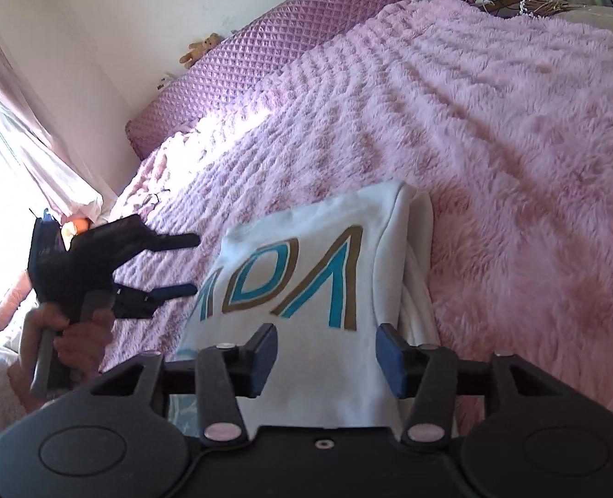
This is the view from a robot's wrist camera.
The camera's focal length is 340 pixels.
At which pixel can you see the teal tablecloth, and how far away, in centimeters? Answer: Not in this picture.
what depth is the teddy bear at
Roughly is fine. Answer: 192 centimeters.
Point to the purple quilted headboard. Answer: (254, 61)
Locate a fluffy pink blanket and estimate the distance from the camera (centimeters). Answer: (553, 186), 18 centimeters
